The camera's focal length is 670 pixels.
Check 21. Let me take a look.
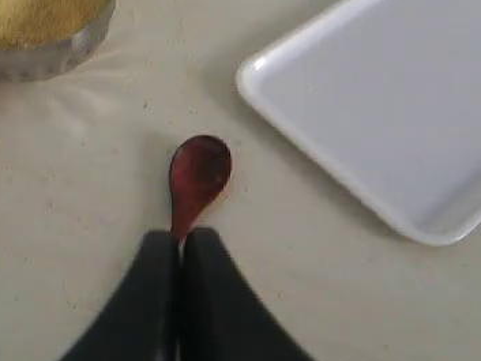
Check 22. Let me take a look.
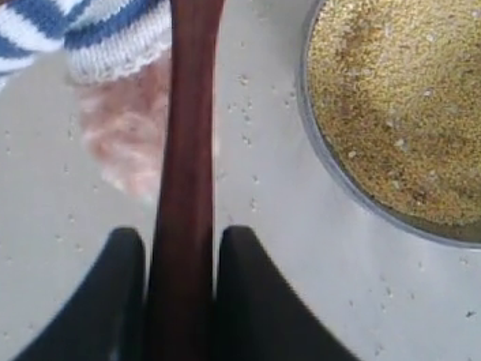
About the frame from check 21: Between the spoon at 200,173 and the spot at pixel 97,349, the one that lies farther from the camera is the spoon at 200,173.
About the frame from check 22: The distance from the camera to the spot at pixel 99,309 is 8.9 cm.
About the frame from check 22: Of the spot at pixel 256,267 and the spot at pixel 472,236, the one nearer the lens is the spot at pixel 256,267.
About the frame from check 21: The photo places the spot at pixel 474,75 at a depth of 53.4 cm.
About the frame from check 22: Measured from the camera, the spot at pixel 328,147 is 26.9 cm away.
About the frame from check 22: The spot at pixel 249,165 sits 33.3 cm from the camera.
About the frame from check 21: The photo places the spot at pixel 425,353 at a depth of 41.0 cm.
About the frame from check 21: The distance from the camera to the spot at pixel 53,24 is 49.4 cm.
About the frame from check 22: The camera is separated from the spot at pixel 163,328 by 10.1 cm.
